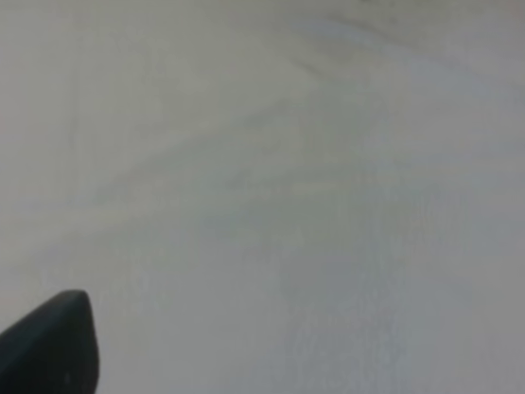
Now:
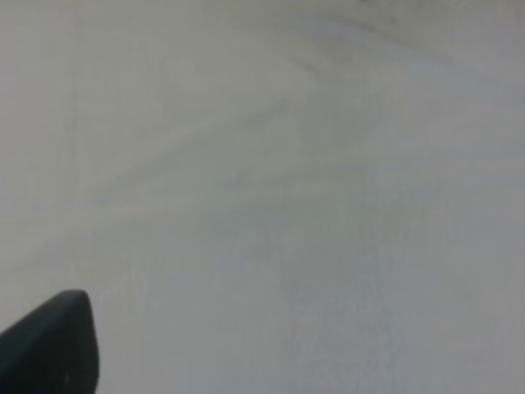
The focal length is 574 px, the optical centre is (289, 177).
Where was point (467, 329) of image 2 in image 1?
[467, 329]
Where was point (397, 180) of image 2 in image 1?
[397, 180]
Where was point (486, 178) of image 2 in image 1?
[486, 178]
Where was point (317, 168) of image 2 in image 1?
[317, 168]
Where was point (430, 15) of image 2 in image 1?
[431, 15]
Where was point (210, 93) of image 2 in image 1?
[210, 93]
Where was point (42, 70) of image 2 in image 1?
[41, 70]
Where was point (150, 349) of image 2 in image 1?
[150, 349]
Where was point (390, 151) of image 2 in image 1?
[390, 151]
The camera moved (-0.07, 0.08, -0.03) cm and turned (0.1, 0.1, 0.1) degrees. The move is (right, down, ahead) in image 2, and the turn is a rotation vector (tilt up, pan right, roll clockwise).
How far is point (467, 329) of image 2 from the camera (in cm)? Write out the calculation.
In image 1: (467, 329)
Lens distortion: small
With the camera's turn undone = (467, 329) rotated by (-0.1, -0.1, -0.1) degrees = (466, 330)
Disparity in x = 466 - 467 = -1 px, too small to triangulate
Estimated depth ≈ 35.5 cm
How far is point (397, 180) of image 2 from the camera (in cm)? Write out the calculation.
In image 1: (397, 180)
Lens distortion: small
With the camera's turn undone = (397, 180) rotated by (-0.1, -0.1, -0.1) degrees = (396, 181)
Disparity in x = 396 - 397 = -1 px, too small to triangulate
Estimated depth ≈ 41.2 cm
